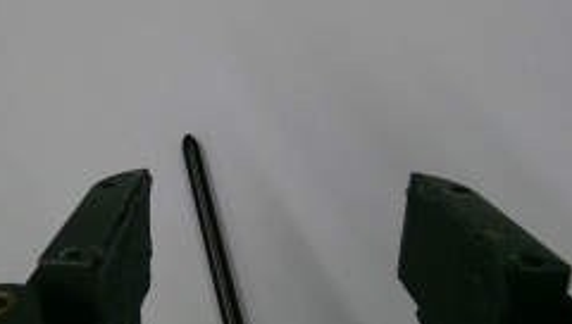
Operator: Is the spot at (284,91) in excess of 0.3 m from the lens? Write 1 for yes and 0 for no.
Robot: 0
